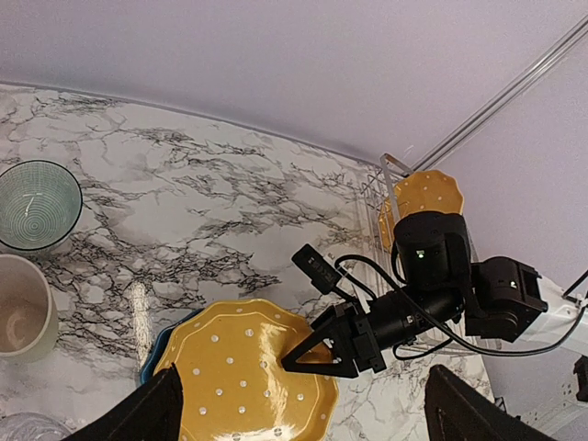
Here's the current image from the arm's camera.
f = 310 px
Input: Where is the small bowl seen at (37, 204) left-right relative to the gripper fingers, and how far? In mm, please. Leave out the unit. Use signs: + is left.
Output: 315
Input: would 500 millimetres of forward travel leave the gripper short of the small bowl seen at (37, 204)
Reply YES or NO.
Output: NO
